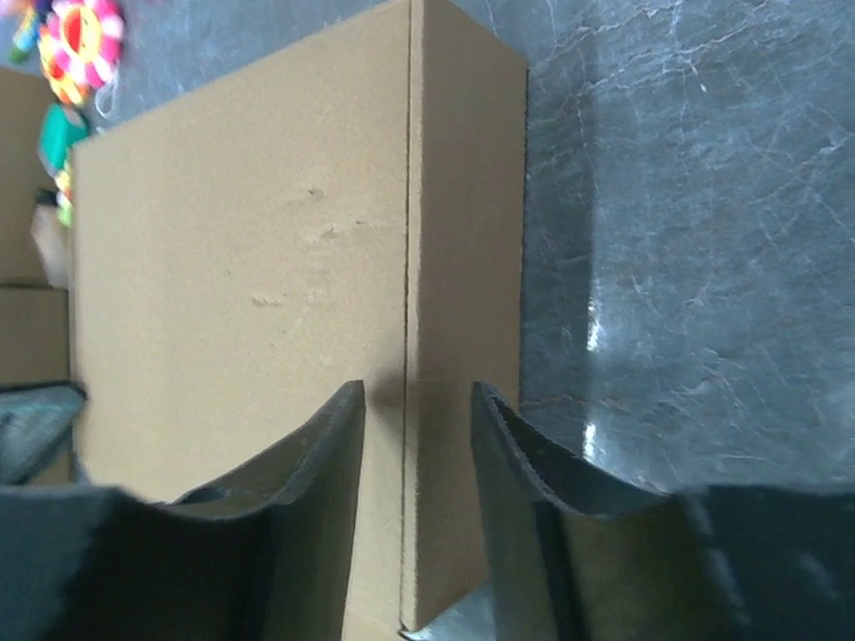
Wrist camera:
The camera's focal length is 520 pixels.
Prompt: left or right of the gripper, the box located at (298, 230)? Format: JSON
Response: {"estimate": "left"}

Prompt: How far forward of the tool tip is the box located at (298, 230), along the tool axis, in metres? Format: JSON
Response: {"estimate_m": 0.054}

